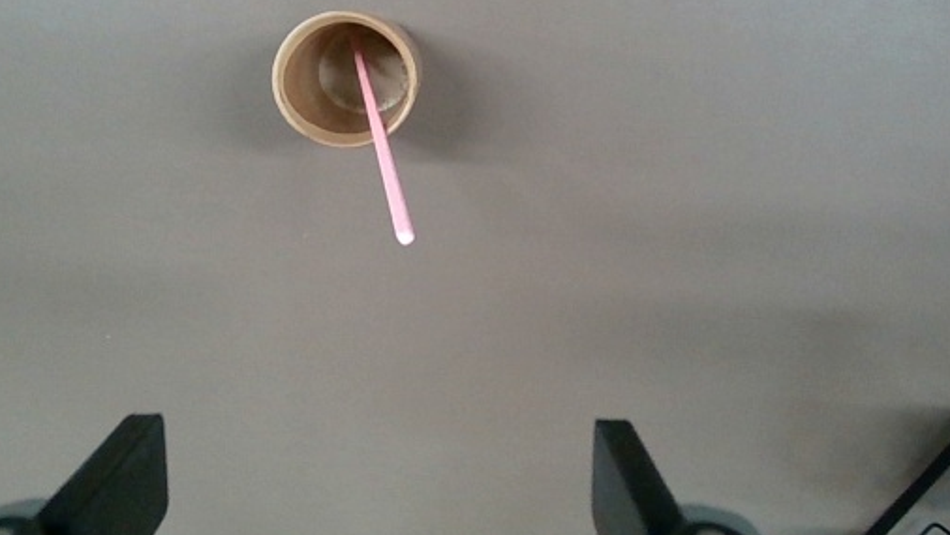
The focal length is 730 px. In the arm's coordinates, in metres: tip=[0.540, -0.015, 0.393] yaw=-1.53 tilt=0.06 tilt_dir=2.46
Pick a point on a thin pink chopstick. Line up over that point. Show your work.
Thin pink chopstick: at (402, 226)
Going straight down, the gripper lands at: (435, 168)
Offset right in the picture: about -0.010 m
Offset up in the picture: about 0.003 m
Picture right, in the arm's axes = (cos(yaw), sin(yaw)) = (cos(-1.53), sin(-1.53)) = (0.041, -0.999)
Picture up, in the arm's axes = (-sin(yaw), cos(yaw)) = (0.999, 0.041)
Move = offset right * picture right + offset up * picture up = -0.010 * (0.041, -0.999) + 0.003 * (0.999, 0.041) = (0.003, 0.010) m
New position = tip + move = (0.540, -0.015) + (0.003, 0.010) = (0.543, -0.005) m
Length of the move = sqrt(0.003^2 + 0.010^2) = 0.010 m
Already lined up (within 0.02 m)? 0.010 < 0.02, so yes
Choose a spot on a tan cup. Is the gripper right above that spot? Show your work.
Tan cup: at (314, 79)
Going straight down, the gripper lands at: (435, 168)
Offset right in the picture: about -0.082 m
Offset up in the picture: about 0.068 m
Picture right, in the arm's axes = (cos(yaw), sin(yaw)) = (cos(-1.53), sin(-1.53)) = (0.041, -0.999)
Picture up, in the arm's axes = (-sin(yaw), cos(yaw)) = (0.999, 0.041)
Move = offset right * picture right + offset up * picture up = -0.082 * (0.041, -0.999) + 0.068 * (0.999, 0.041) = (0.065, 0.085) m
New position = tip + move = (0.540, -0.015) + (0.065, 0.085) = (0.605, 0.070) m
Length of the move = sqrt(0.065^2 + 0.085^2) = 0.107 m
Lined up (within 0.02 m)? 0.107 >= 0.02, so no
